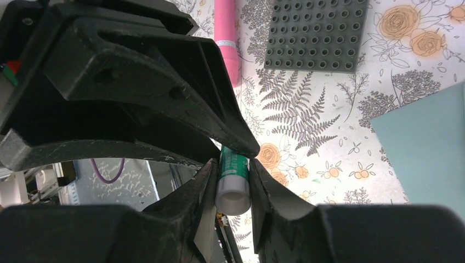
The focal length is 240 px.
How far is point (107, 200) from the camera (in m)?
0.605
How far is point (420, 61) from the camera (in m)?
0.269
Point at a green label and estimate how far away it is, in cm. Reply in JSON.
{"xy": [233, 161], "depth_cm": 14.2}
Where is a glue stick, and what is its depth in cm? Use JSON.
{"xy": [233, 202], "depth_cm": 12.6}
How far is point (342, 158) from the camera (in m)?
0.315
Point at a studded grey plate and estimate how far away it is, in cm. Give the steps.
Position in the image: (315, 27)
Edges: (269, 32), (361, 36)
Size in the image = sqrt((361 - 269)^2 + (36 - 32)^2) = 92 px
Physical size: about 12.4 cm
Distance from the camera = focal length * physical size / size in the image = 240 * 12.4 / 92 = 32.3 cm
